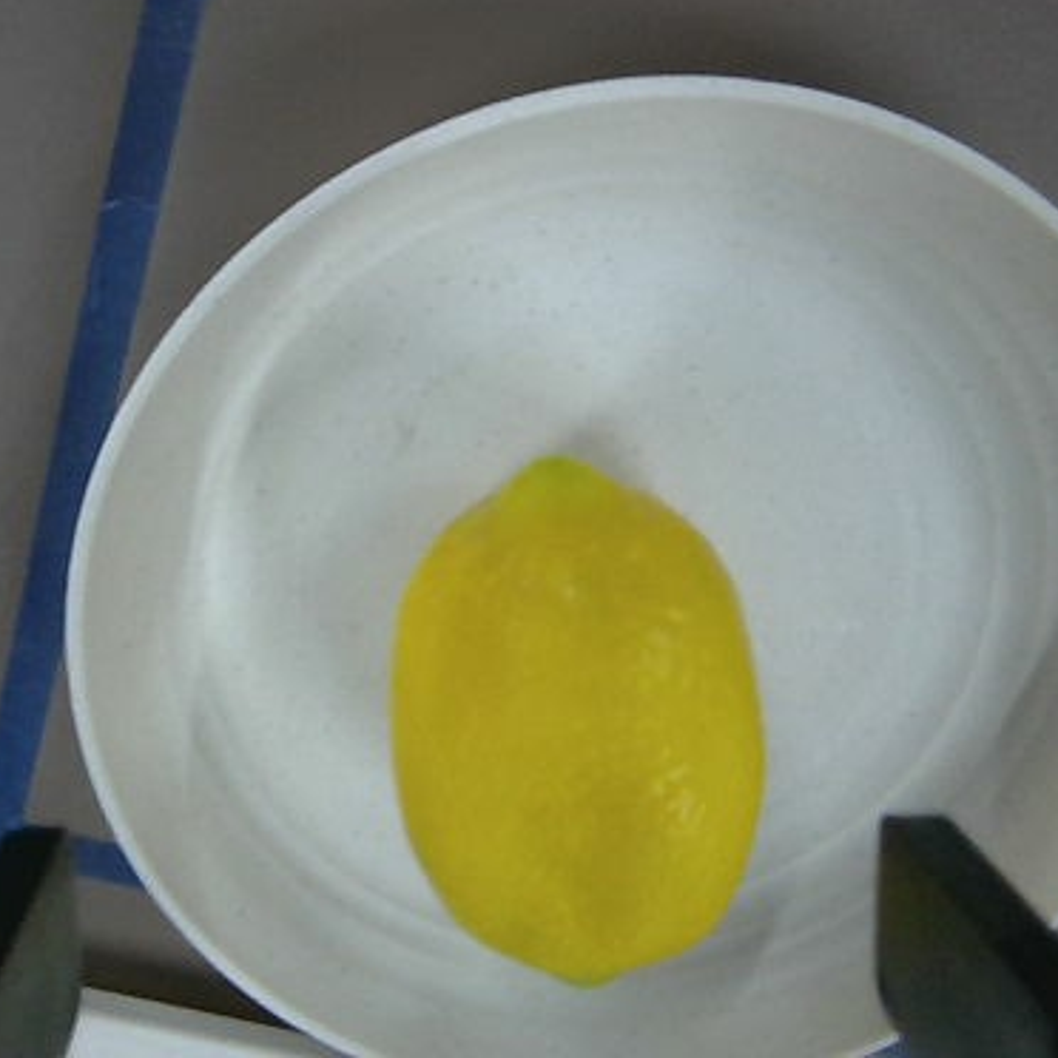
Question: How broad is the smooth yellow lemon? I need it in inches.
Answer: about 2.3 inches

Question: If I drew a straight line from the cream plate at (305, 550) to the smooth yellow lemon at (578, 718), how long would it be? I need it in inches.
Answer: about 2.9 inches

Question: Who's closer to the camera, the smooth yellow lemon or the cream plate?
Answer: the smooth yellow lemon

